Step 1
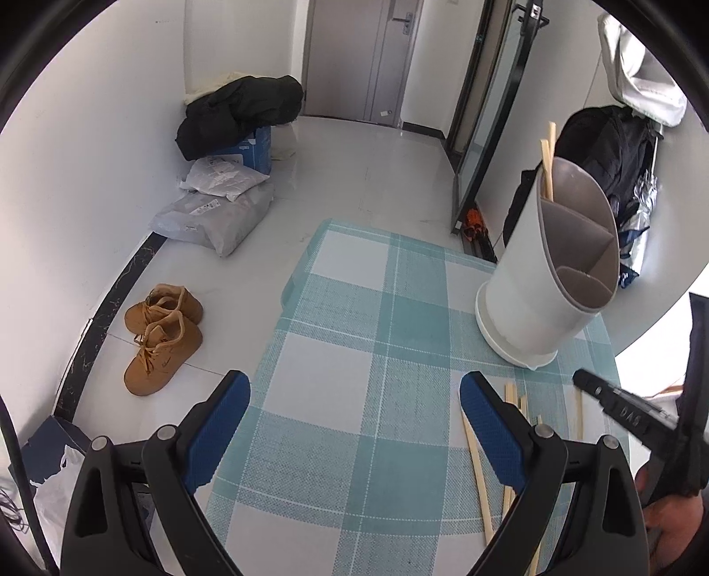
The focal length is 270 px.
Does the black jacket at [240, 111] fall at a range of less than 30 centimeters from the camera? No.
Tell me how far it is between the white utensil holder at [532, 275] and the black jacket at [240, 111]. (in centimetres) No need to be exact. 97
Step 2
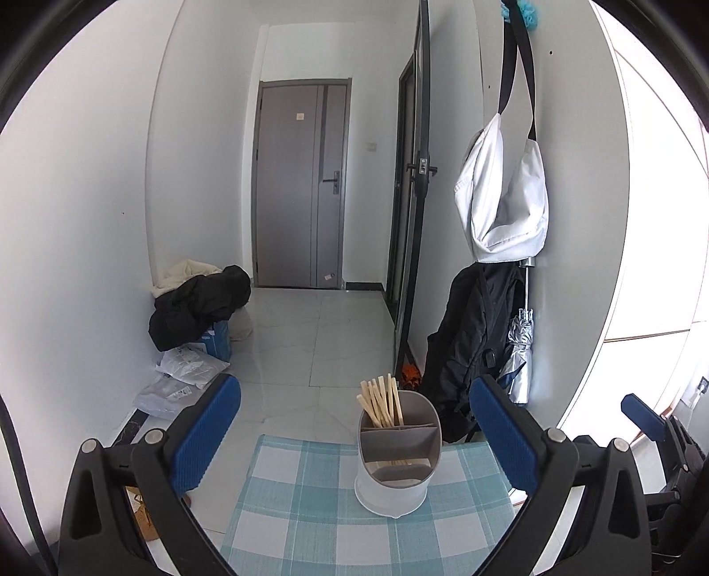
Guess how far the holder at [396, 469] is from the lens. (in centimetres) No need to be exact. 30
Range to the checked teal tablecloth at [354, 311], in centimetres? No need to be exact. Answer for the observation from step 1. 25
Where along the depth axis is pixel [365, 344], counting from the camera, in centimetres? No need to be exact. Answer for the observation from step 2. 168
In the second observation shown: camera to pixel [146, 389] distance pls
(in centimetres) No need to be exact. 89
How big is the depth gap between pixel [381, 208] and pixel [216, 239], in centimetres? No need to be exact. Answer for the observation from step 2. 58
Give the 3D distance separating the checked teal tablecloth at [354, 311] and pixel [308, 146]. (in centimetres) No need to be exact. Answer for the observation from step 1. 160
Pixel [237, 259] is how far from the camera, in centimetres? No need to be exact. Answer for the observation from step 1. 84
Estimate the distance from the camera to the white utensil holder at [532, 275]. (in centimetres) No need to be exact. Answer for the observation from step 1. 18
